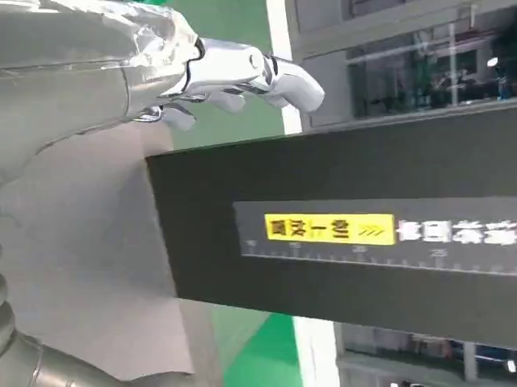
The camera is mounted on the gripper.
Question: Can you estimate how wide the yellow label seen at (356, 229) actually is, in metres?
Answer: 0.021 m

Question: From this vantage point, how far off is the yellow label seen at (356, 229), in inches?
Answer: 9.4 in

